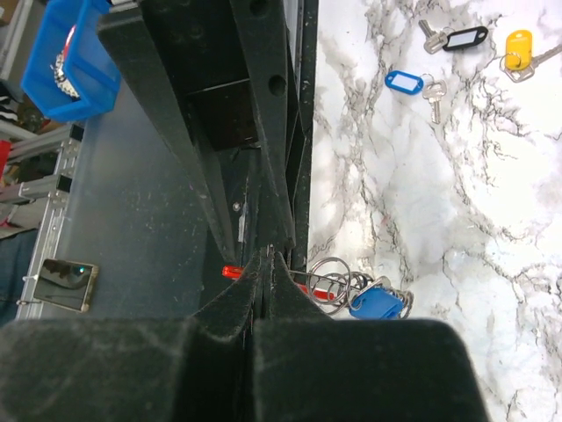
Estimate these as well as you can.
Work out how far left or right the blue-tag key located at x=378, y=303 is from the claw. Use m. Roughly 0.101 meters to the right for the blue-tag key located at x=378, y=303.
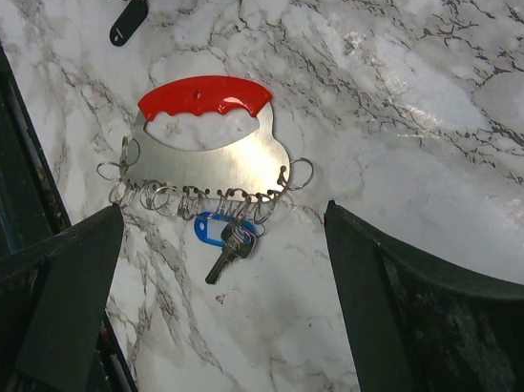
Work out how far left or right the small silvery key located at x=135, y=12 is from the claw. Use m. Roughly 0.080 meters to the left for the small silvery key located at x=135, y=12.
